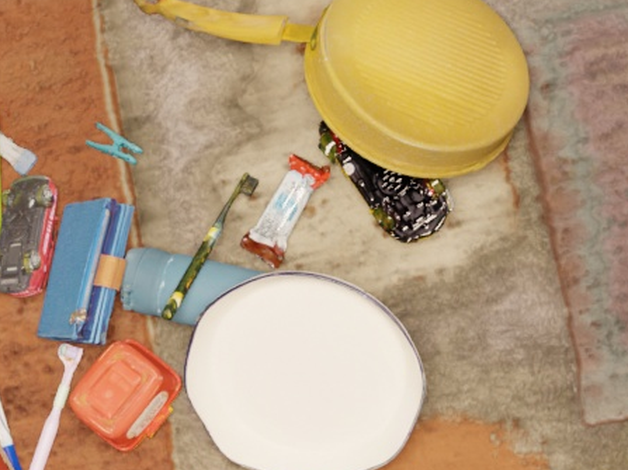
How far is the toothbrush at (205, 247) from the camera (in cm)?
115.6
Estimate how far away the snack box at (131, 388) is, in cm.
117.2
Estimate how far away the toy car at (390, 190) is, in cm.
116.0
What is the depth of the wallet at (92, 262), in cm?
118.7
